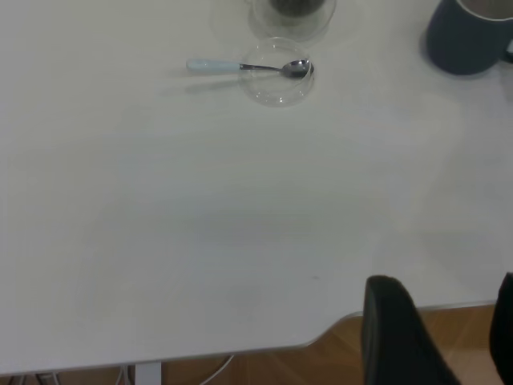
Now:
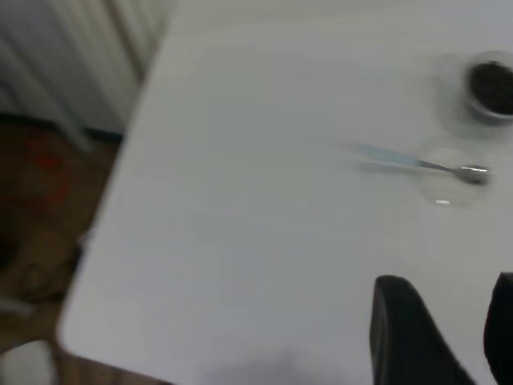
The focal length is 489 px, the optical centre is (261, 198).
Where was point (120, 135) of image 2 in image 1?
out of view
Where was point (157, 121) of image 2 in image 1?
out of view
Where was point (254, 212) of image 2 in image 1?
[82, 162]
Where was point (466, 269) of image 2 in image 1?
[314, 155]
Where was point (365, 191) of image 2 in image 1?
[197, 110]
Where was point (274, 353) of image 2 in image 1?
[141, 298]
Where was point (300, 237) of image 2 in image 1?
[140, 172]
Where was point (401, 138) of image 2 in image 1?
[220, 53]
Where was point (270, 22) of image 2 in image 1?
out of view
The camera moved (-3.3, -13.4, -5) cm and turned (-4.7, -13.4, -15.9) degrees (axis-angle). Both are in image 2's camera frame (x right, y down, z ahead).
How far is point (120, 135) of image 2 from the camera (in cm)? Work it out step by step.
Same point in image 1: out of view, so can't triangulate
Depth ≈ 159.5 cm
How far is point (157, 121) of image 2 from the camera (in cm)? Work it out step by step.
Same point in image 1: out of view, so can't triangulate
Depth ≈ 64.8 cm
